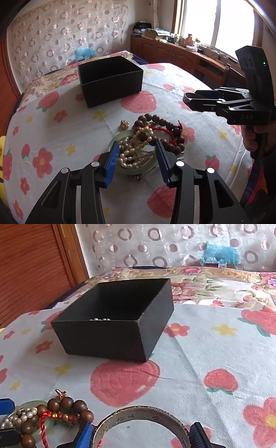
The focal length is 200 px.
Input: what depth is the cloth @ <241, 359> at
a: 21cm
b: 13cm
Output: a
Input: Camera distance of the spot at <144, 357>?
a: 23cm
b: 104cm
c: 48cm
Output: a
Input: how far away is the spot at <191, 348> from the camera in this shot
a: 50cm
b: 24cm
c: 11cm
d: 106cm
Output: b
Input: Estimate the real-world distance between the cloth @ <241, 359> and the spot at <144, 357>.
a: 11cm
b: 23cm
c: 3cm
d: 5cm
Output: a
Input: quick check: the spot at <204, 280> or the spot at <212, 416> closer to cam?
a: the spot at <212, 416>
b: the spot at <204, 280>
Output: a
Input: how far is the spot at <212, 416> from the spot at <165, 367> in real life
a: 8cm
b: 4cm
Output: a
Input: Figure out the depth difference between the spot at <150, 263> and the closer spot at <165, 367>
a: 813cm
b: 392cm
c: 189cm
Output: c
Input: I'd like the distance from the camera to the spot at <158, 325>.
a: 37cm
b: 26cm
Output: b
